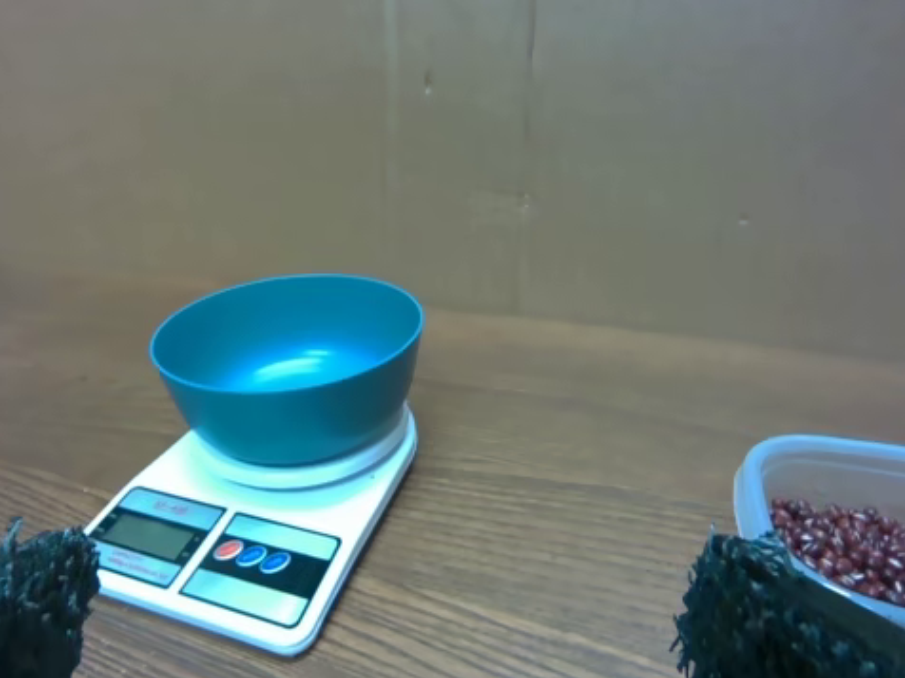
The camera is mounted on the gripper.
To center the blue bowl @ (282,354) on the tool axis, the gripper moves 3.5 inches left and 5.2 inches down.
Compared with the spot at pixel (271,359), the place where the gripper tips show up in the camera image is lower.
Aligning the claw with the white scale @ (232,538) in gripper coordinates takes 3.6 inches left and 6.5 inches down.
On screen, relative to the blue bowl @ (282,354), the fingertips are lower.
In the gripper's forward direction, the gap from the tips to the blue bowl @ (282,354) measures 13.6 inches.
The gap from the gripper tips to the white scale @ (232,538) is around 10.5 inches.
